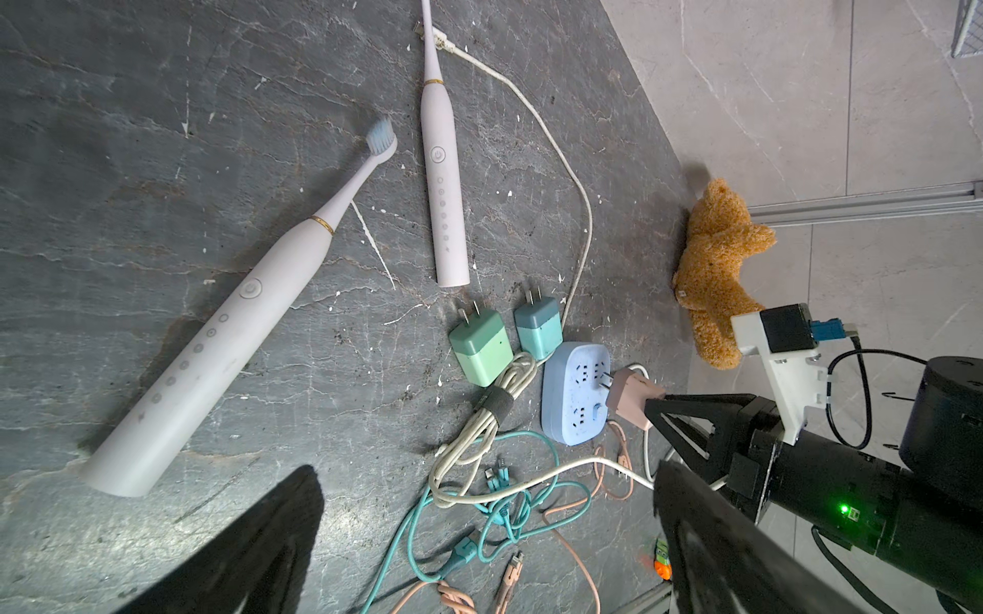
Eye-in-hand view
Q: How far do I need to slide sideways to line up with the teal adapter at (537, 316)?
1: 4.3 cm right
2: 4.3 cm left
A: 1
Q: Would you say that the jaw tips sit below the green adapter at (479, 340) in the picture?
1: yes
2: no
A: 1
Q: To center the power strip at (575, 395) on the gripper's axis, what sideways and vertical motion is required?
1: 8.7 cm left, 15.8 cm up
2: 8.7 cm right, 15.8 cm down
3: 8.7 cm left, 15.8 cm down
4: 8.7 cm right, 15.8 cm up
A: 2
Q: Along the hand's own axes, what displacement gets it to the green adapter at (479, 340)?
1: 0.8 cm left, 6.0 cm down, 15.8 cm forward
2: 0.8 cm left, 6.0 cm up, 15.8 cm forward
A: 1
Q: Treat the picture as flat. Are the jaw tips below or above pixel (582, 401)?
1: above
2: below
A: 2
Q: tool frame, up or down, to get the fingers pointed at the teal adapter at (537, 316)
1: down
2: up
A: 1
